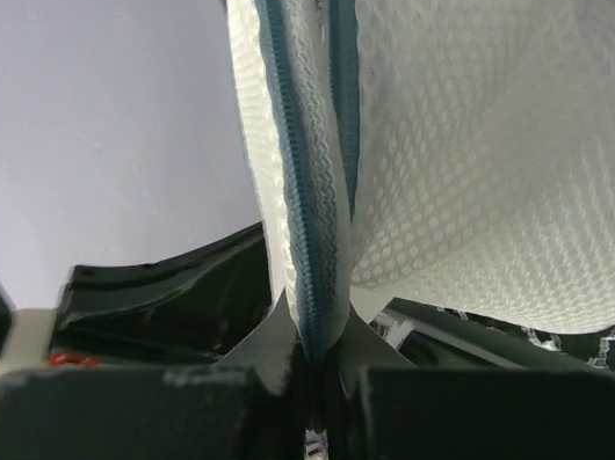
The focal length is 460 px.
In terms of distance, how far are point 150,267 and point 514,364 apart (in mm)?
270

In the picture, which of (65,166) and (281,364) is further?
(65,166)

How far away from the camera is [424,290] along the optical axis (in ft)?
0.563

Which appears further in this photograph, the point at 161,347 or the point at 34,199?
the point at 34,199

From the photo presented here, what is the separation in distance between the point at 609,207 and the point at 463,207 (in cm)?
6.1

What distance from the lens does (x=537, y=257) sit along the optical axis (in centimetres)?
17.3

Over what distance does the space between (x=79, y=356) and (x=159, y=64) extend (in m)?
0.620

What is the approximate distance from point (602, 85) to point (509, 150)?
0.144ft

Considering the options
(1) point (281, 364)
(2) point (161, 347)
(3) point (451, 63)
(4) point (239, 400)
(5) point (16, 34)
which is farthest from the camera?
(5) point (16, 34)

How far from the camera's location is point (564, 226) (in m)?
0.171

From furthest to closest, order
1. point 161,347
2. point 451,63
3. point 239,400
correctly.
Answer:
point 161,347
point 451,63
point 239,400

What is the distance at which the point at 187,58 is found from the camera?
2.409 ft

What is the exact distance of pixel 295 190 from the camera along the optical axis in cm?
9.3

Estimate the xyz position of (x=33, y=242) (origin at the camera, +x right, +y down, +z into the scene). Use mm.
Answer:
(-414, 19, 694)

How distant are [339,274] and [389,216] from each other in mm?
64

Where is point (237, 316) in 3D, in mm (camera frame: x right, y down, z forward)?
(-39, 49, 256)

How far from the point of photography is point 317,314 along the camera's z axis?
0.310 ft

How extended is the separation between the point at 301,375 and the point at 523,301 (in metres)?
0.138

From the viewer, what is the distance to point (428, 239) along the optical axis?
0.162m

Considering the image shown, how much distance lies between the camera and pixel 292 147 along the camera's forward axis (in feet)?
0.303

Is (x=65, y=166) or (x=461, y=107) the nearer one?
(x=461, y=107)

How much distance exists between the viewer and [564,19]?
161mm

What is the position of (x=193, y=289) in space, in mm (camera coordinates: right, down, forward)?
(-59, 31, 239)
